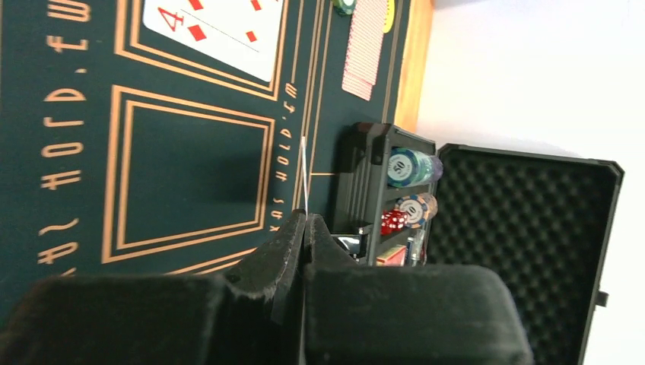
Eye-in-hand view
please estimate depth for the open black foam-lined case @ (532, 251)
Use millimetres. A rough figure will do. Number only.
412
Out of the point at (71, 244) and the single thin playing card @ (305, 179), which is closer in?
point at (71, 244)
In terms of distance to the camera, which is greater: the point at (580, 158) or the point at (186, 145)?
point at (580, 158)
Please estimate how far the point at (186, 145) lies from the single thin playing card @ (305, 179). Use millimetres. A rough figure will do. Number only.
107
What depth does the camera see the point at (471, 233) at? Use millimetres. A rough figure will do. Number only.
447
